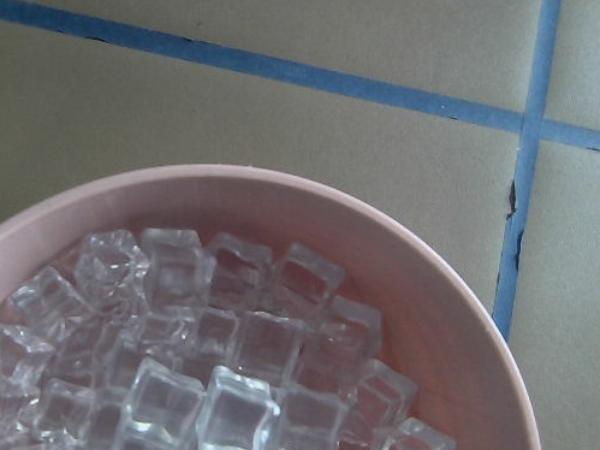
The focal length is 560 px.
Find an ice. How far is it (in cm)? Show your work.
Pixel: (238, 414)
Opposite edges: (202, 409), (271, 430)
Span in the image = sqrt((271 - 202)**2 + (430 - 409)**2) = 72 px
Physical span ~ 2.5 cm
Depth = focal length * physical span / span in the image = 560 * 2.5 / 72 = 19.4 cm
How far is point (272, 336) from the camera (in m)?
0.201
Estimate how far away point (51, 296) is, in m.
0.190
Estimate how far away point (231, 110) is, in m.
0.255
